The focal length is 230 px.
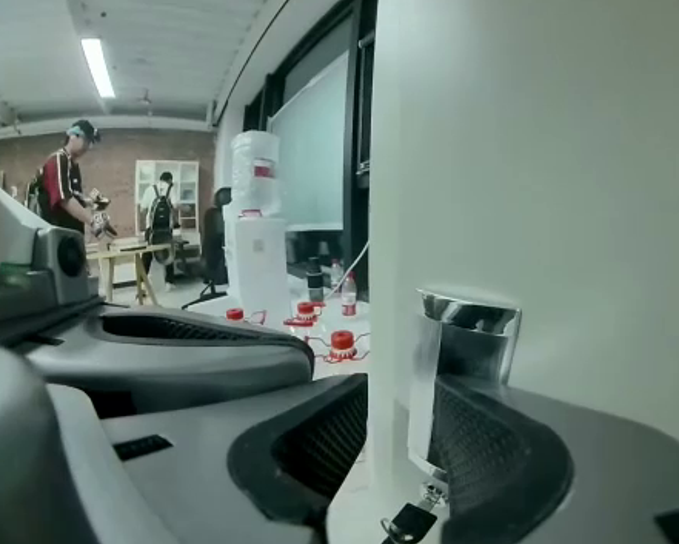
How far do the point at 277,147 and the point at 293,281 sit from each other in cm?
99.8

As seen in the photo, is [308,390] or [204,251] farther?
[204,251]

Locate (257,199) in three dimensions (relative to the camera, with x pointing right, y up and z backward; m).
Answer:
(-0.451, 0.384, -1.251)

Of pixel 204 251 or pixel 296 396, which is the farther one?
pixel 204 251

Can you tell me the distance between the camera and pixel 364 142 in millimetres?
1087

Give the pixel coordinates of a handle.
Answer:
[468, 329]

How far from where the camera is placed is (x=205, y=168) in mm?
3609

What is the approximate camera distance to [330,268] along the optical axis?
1.587m

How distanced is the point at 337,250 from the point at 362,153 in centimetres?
74.9

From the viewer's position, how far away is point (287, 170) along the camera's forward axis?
2.116 meters

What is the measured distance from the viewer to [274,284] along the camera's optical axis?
4.421 feet

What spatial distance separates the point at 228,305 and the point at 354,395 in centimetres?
140.0

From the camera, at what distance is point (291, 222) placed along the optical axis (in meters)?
2.131

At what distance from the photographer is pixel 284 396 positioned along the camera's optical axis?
0.082 metres

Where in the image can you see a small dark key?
(407,529)

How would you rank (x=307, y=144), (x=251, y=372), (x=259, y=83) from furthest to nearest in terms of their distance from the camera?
(x=259, y=83) > (x=307, y=144) > (x=251, y=372)

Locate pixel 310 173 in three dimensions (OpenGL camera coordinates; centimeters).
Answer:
(-24.6, 75.5, -175.6)

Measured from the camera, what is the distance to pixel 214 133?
3.554 metres

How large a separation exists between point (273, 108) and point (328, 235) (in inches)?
72.91
